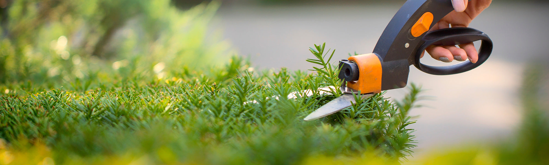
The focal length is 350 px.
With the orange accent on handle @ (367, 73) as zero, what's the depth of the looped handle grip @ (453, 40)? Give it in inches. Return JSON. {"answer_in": 3.3}
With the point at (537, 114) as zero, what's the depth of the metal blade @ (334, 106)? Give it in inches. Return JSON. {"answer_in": 7.2}
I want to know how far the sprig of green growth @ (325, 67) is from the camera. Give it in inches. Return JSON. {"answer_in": 18.0}
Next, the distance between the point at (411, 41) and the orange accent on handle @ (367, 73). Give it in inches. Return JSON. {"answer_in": 3.3}
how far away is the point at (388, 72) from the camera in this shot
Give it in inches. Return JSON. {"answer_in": 18.3}
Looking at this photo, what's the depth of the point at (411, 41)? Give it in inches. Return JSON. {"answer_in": 18.5}
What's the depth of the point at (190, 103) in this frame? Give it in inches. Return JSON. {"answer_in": 16.5}
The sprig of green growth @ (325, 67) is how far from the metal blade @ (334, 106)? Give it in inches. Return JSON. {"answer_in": 2.6}
